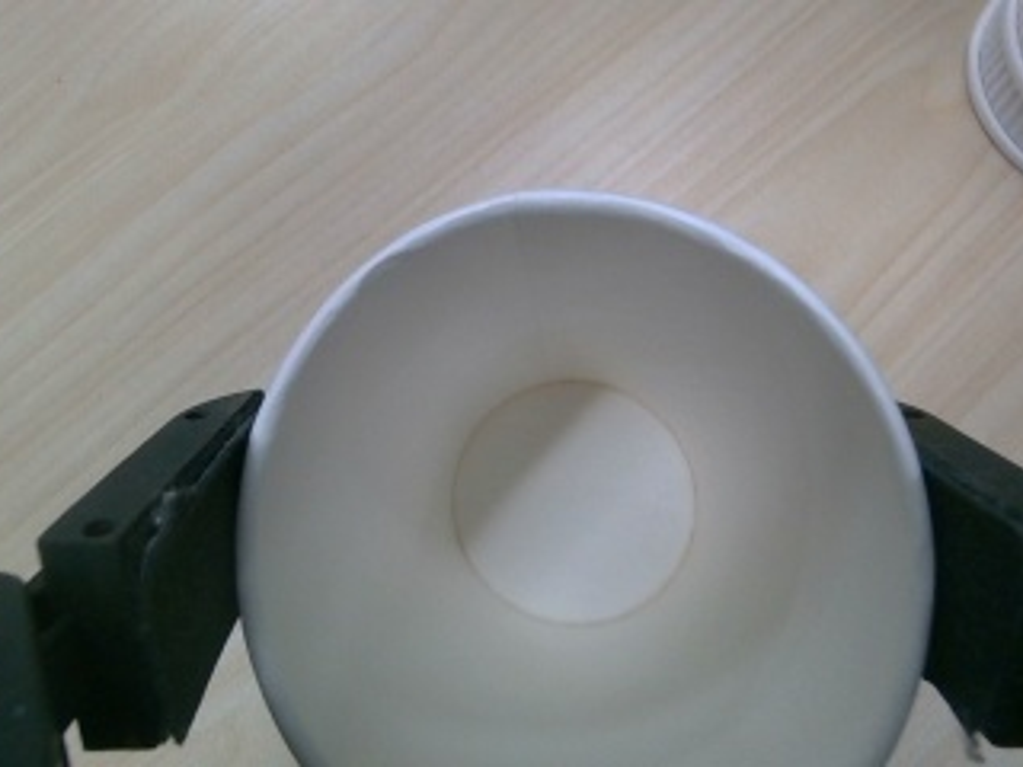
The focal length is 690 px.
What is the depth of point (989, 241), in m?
0.175
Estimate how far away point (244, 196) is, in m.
0.197
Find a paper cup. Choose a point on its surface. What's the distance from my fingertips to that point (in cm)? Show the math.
Where the fingertips would meet: pixel (539, 423), depth ≈ 11.2 cm
Paper cup: pixel (586, 551), depth ≈ 12.3 cm
Forward = object depth - fingertip depth = 12.3 - 11.2 = 1.1 cm
Right of the fingertips ≈ 1.0 cm
Down from the fingertips ≈ 2.4 cm
Straight-line distance = √(forward² + right² + down²) = √(1.1² + 1.0² + 2.4²) = 2.8 cm
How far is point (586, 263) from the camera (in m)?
0.091
